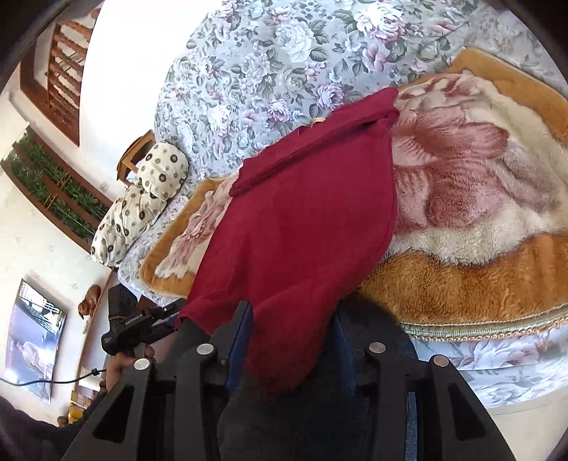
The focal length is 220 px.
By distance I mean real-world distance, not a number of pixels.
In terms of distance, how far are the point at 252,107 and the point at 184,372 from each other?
0.690 metres

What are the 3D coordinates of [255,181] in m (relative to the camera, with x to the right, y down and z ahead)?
(-0.063, -0.144, 0.431)

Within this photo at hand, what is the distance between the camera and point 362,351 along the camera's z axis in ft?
0.250

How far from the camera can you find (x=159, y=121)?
761 millimetres

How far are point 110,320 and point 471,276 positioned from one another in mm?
467

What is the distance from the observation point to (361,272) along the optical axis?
0.441ft

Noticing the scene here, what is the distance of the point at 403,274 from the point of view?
141 millimetres

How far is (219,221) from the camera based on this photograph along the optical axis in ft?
1.521

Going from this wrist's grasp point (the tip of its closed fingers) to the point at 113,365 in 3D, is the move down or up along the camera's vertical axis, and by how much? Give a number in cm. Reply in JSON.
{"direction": "down", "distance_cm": 14.7}

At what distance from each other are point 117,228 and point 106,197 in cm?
156.7

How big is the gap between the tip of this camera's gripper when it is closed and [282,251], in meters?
0.102

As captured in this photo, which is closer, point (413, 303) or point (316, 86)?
point (413, 303)

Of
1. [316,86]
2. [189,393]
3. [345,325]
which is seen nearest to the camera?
[189,393]

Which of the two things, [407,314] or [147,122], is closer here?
[407,314]

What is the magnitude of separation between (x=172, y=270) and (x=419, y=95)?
67.6 centimetres

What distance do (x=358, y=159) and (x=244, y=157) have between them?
0.563m

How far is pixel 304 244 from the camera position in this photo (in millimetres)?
209

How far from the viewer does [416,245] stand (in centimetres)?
14.1

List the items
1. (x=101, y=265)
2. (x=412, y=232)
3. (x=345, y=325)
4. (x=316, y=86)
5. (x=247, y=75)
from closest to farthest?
(x=345, y=325) → (x=412, y=232) → (x=316, y=86) → (x=247, y=75) → (x=101, y=265)

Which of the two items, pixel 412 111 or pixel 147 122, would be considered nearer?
pixel 412 111

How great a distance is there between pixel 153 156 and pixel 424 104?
0.894 m

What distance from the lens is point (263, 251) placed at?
24.6 centimetres

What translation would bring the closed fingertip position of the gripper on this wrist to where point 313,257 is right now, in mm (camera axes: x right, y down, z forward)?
(23, -32, 61)

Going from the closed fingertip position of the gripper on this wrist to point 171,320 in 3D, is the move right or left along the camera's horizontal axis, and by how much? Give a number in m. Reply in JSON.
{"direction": "left", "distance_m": 0.213}

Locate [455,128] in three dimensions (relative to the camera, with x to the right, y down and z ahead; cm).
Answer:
(18.5, -13.5, 15.6)

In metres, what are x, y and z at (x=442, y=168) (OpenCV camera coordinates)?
(0.139, -0.074, 0.149)

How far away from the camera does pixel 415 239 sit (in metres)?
0.144
